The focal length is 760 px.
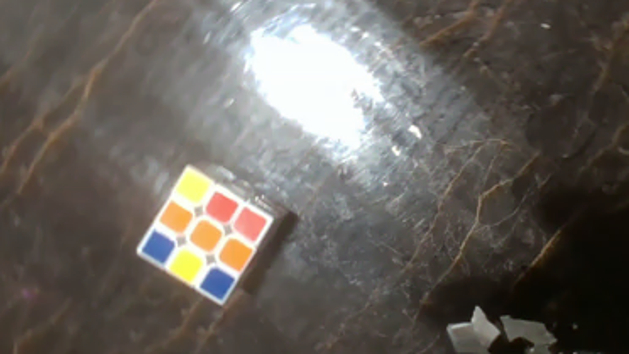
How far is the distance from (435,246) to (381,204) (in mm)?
41

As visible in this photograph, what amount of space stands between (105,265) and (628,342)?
31.7 centimetres

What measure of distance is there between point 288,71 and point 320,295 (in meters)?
0.136

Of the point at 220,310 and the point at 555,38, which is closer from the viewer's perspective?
the point at 555,38

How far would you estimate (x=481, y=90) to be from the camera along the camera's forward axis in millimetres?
446

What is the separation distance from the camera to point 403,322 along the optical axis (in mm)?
459

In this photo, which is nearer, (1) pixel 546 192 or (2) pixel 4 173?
(1) pixel 546 192

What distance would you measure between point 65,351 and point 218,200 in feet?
0.512

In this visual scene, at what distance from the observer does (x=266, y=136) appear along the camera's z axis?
46.3 centimetres

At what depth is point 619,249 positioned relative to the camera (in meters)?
0.442

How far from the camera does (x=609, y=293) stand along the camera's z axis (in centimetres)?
44.4

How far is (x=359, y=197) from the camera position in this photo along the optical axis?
45.8cm

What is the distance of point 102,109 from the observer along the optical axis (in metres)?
0.474

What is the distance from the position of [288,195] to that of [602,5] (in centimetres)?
21.6

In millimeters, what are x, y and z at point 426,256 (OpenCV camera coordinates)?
(67, 48, 455)

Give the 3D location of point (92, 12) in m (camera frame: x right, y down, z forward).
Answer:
(-0.133, -0.099, 0.471)

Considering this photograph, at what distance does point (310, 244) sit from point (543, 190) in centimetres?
14.3

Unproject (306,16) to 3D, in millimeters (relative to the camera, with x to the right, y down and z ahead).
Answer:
(-4, -96, 457)

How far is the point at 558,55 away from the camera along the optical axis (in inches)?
17.33

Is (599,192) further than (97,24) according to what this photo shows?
No

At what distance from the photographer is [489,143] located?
0.447 m
